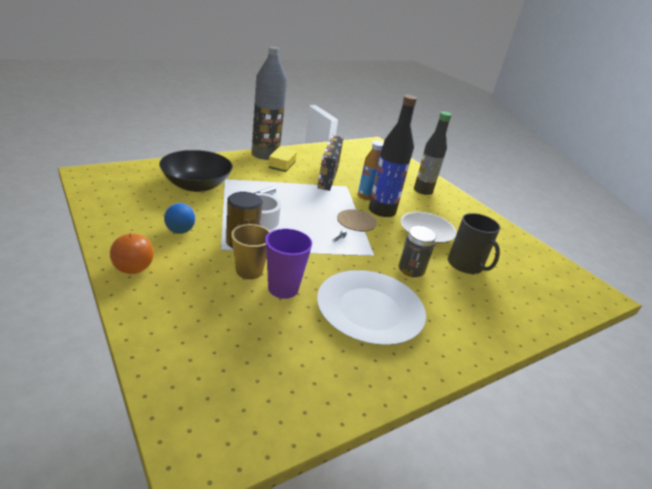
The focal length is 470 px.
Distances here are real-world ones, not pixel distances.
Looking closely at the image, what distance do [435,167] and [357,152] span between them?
0.325 meters

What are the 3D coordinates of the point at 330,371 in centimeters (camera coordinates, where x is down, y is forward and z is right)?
(20.6, 76.2, 0.7)

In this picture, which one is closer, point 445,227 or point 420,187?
point 445,227

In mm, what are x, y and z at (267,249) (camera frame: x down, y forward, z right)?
(10, 845, -106)

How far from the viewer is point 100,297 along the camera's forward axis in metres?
0.819

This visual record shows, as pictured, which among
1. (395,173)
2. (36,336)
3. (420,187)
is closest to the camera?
(395,173)

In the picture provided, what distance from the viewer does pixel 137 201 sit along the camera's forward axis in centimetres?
110.4

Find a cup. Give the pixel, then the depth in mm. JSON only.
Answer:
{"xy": [249, 255], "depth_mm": 882}

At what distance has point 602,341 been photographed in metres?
2.183

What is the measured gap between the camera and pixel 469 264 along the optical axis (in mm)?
1045

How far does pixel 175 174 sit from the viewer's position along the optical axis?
1214 mm

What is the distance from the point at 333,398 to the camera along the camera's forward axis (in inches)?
28.29

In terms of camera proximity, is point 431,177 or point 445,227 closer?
point 445,227

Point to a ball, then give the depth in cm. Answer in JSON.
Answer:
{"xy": [179, 218], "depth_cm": 97.6}

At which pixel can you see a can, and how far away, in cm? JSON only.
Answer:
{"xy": [242, 211], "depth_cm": 94.0}

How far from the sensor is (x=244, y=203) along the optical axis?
0.949m

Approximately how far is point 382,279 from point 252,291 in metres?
0.268

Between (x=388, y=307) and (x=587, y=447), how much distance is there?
1.252 meters

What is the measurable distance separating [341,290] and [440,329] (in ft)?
0.657

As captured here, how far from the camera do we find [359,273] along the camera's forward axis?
0.974 m
